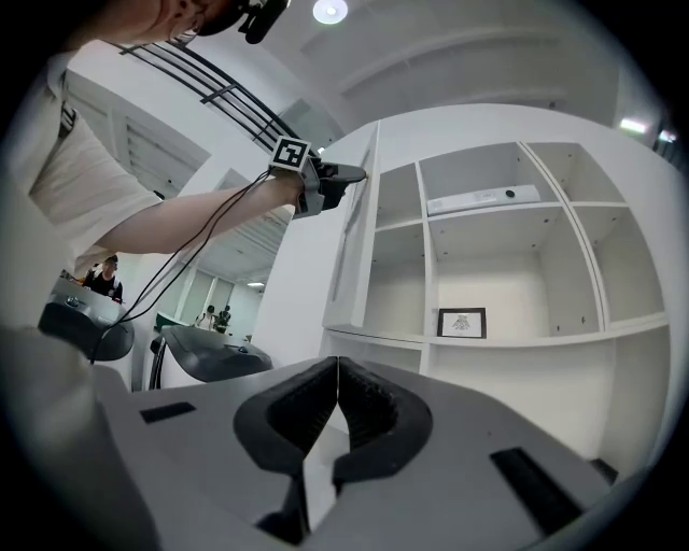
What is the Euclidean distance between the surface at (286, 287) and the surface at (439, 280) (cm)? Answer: It's about 97.8 centimetres.
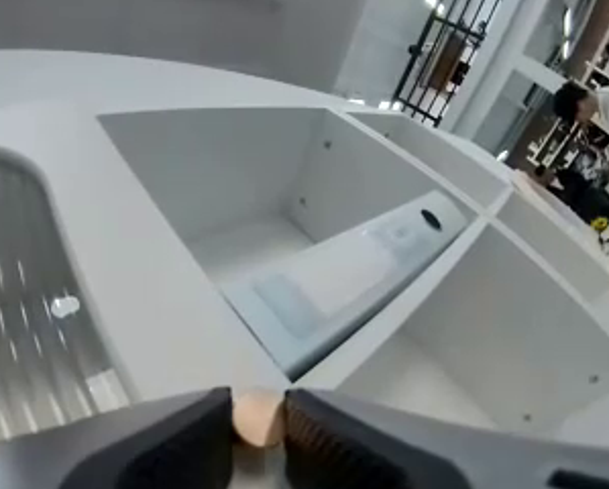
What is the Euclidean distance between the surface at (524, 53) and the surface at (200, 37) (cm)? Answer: It's about 446.3 centimetres.
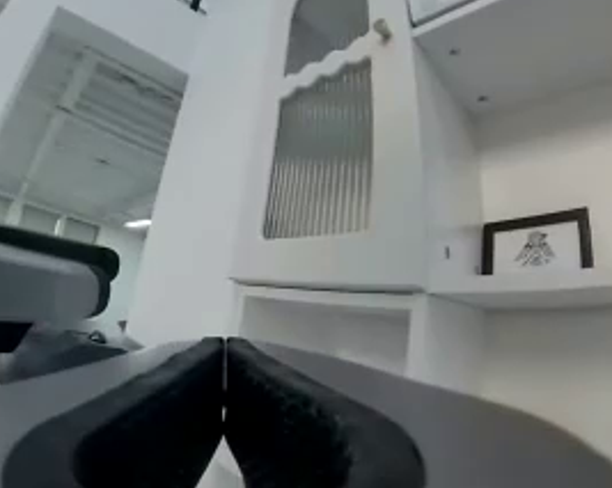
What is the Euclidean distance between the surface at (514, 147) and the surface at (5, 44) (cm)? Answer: It's about 176.7 centimetres.
